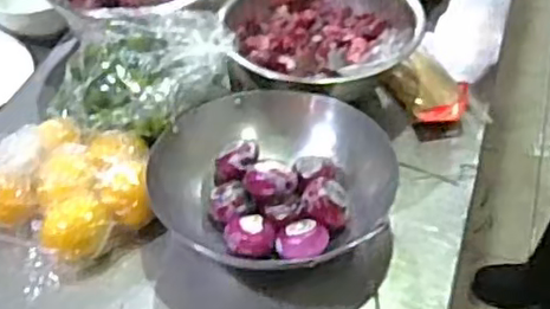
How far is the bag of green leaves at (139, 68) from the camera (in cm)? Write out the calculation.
Opposite edges: (57, 87), (230, 87)
Physical size ≈ 20.3 cm
Size in pixels = 230 - 57 = 173 px
Focal length ≈ 730 px
Depth = focal length · physical size / size in pixels = 730 · 20.3 / 173 = 85.7 cm
